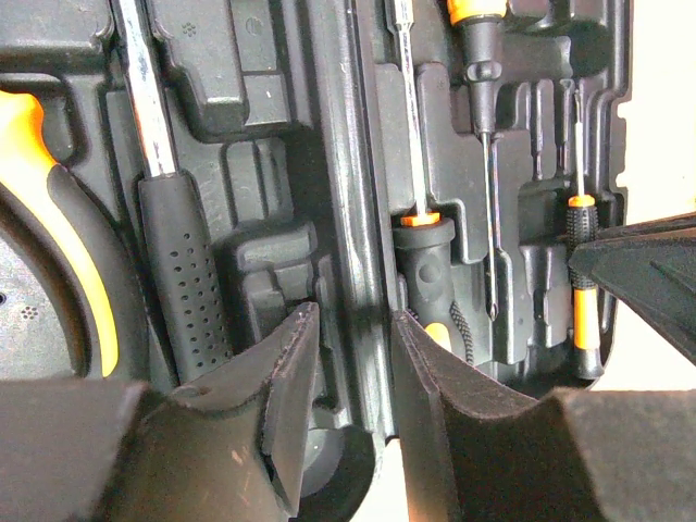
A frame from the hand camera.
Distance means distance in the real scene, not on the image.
How far are the point at (580, 178) and the point at (17, 328) from each other? A rough figure will do.
about 9 inches
What depth does the camera see the point at (372, 90) at? A rough figure will do.
about 5 inches
Say the depth of the point at (575, 290). A rough figure will do.
about 8 inches
Say whether the point at (598, 158) is located less than 6 inches from the camera that shot this. Answer yes or no.
no
distance from camera to the point at (647, 202)? A rough figure will do.
about 11 inches
depth check: the point at (580, 178) vs the point at (17, 328), which is farther
the point at (580, 178)
8 inches: is the point at (235, 333) farther than that from the camera? Answer yes or no.
no
